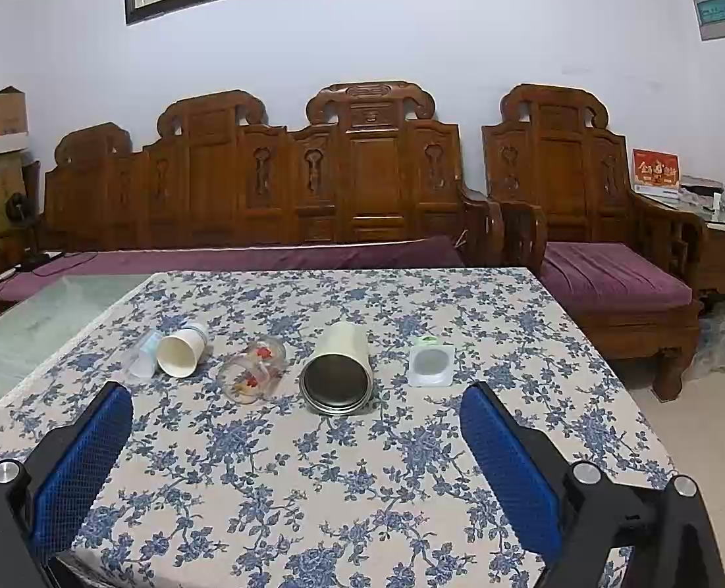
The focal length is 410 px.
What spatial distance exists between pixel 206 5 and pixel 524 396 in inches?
74.69

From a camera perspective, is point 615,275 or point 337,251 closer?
point 615,275

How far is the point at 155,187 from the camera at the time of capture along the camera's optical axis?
5.375ft

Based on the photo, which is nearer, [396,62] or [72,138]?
[396,62]

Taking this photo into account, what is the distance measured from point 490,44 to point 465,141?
449mm

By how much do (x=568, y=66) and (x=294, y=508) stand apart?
73.36 inches

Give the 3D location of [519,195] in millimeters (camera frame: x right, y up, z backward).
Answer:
(659, 393, -1551)

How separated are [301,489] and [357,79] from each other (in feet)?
5.104

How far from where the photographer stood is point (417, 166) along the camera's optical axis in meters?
1.557

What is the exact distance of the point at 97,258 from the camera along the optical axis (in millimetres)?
1539

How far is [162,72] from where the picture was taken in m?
1.508

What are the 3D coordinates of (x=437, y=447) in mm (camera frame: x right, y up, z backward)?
(93, -179, -449)

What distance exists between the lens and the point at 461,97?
1.505 m

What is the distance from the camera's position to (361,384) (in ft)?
1.694

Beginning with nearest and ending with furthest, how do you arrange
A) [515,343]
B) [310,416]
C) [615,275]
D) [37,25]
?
1. [310,416]
2. [515,343]
3. [615,275]
4. [37,25]

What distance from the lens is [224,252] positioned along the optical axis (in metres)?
1.565

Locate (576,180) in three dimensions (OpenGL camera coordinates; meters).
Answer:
(0.928, 0.459, -1.509)

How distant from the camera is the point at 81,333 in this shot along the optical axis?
0.695 m

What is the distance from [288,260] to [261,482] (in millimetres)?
1082

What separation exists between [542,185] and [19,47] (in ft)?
9.597

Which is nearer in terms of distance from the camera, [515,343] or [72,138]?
[515,343]

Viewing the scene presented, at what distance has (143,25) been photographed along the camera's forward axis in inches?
55.60

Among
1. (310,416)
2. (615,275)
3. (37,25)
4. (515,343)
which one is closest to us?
(310,416)
